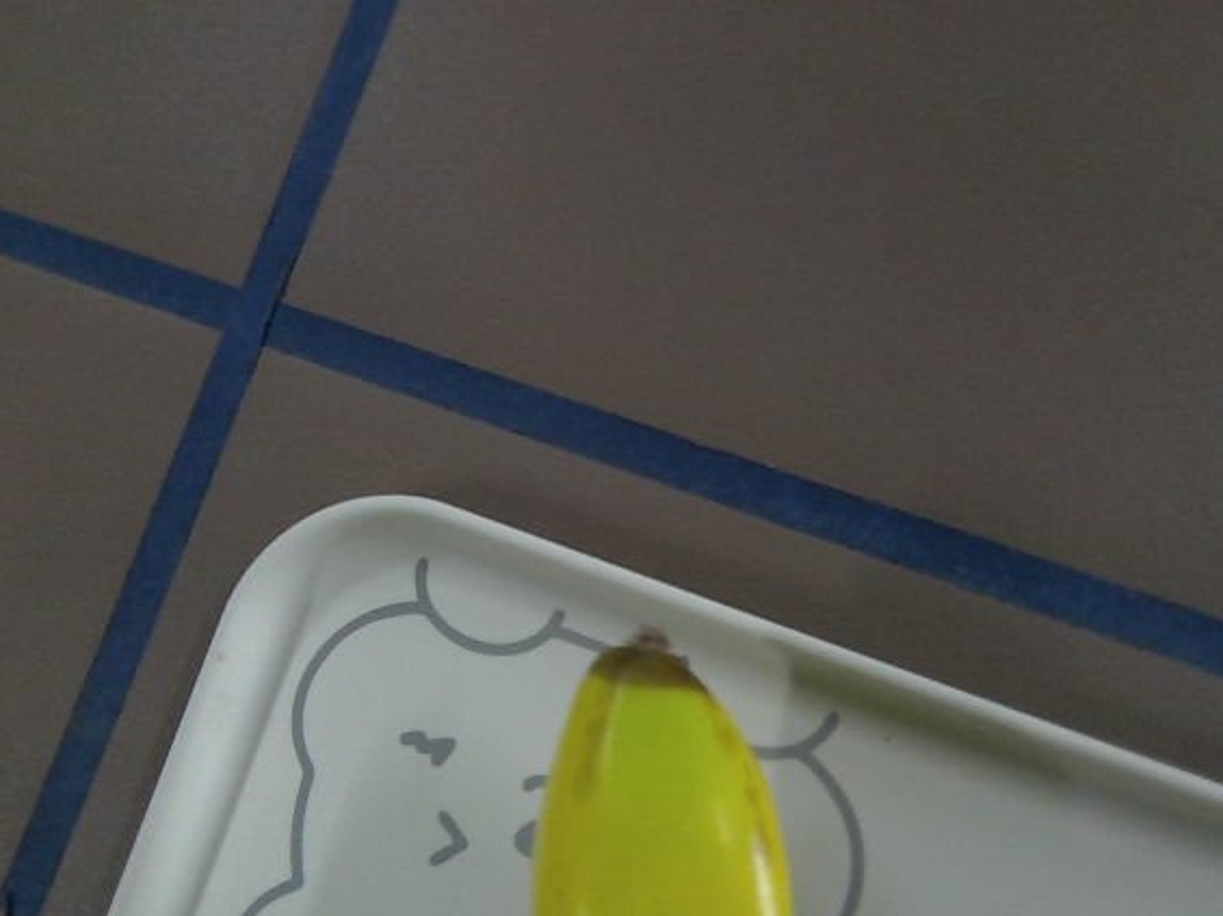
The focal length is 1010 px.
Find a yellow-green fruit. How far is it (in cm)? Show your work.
Location: (661, 867)
Endpoints: (537, 836), (780, 836)
Size in the image = 780 - 537 = 243 px
True size: about 3.2 cm
Distance from the camera = focal length * true size / size in the image = 1010 * 3.2 / 243 = 13.3 cm
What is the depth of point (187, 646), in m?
0.207
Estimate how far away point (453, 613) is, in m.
0.197
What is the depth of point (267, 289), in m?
0.214
